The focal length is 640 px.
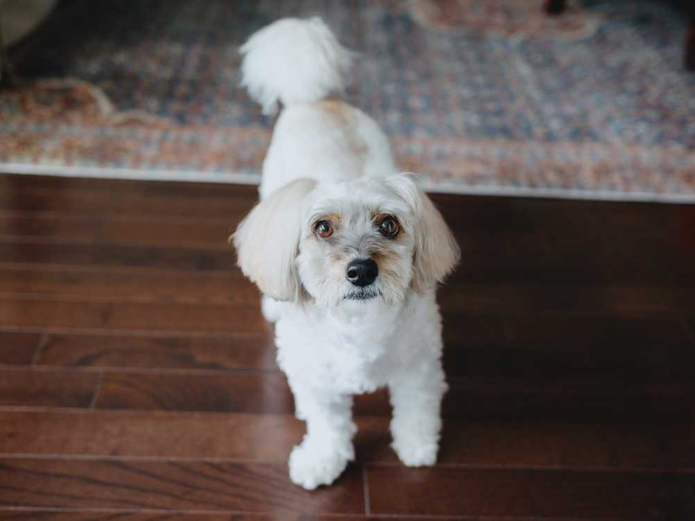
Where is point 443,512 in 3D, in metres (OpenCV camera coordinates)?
(0.21, 0.56, 1.41)

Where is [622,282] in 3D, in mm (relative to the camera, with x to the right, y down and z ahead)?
(878, 70, 2052)

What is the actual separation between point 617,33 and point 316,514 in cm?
332

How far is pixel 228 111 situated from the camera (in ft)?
9.09

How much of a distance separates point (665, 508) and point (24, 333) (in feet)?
5.49

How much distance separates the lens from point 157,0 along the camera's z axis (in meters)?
3.76

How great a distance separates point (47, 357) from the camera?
169 centimetres

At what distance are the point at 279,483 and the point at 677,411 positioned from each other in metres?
1.03

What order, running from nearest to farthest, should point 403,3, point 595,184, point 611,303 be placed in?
point 611,303 → point 595,184 → point 403,3

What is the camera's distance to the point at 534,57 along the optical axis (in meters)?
3.38

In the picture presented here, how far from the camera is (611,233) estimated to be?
2.25 metres

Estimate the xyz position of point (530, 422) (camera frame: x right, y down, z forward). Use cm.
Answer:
(46, 41, 160)

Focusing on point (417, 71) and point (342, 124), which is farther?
point (417, 71)

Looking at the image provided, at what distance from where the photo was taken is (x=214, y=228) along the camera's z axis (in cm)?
218

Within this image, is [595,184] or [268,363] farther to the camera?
[595,184]

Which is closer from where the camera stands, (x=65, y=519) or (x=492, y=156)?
(x=65, y=519)

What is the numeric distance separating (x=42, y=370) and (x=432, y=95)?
208 cm

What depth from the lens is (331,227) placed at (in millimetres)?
1181

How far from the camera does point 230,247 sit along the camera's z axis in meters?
2.10

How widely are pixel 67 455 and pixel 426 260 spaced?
3.13 ft

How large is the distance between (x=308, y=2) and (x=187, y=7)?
0.72m

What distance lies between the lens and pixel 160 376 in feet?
5.45

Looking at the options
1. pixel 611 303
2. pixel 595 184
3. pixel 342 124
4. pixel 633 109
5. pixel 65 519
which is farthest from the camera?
pixel 633 109
